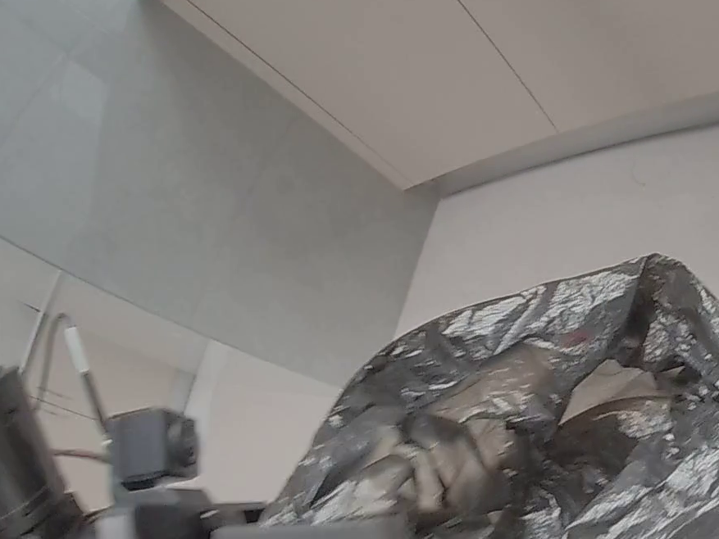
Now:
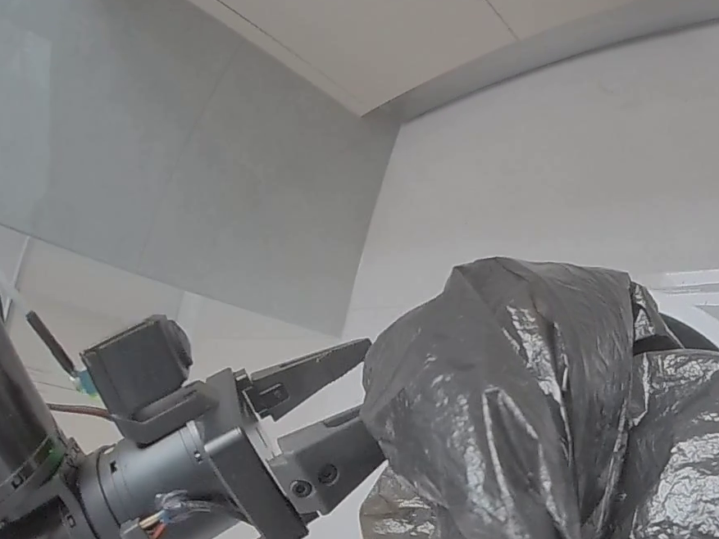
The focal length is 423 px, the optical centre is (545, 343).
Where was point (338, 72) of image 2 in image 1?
[385, 147]
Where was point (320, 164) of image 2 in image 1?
[364, 233]
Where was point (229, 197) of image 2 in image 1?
[279, 261]
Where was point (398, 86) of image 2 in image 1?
[441, 164]
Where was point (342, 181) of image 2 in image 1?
[383, 250]
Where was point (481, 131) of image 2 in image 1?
[518, 211]
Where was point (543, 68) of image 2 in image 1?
[577, 154]
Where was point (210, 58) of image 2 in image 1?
[266, 126]
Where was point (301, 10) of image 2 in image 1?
[355, 88]
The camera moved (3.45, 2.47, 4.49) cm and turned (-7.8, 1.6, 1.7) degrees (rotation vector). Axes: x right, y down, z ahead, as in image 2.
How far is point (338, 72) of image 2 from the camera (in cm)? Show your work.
In image 1: (385, 147)
Lens distortion: too large to triangulate
Depth ≈ 67.6 cm
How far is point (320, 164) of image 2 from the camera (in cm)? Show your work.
In image 1: (364, 233)
Lens distortion: too large to triangulate
Depth ≈ 74.2 cm
